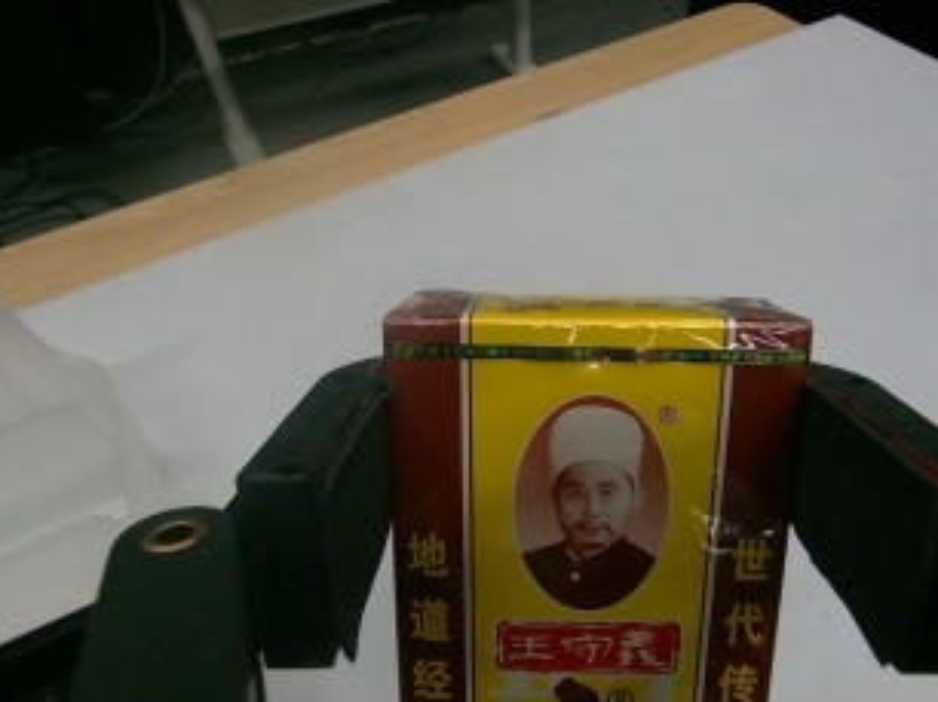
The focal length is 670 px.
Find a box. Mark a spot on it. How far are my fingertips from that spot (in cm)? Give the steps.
Where the fingertips would meet: at (581, 412), depth ≈ 11.4 cm
Box: at (593, 418), depth ≈ 8.8 cm
Forward = object depth - fingertip depth = 8.8 - 11.4 = -2.6 cm
Right of the fingertips ≈ -0.1 cm
Down from the fingertips ≈ -0.1 cm
Distance = √(forward² + right² + down²) = √((-2.6)² + (-0.1)² + (-0.1)²) = 2.6 cm
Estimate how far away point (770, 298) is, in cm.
32.1
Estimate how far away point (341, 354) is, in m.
0.31
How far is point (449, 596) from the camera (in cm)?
9.3
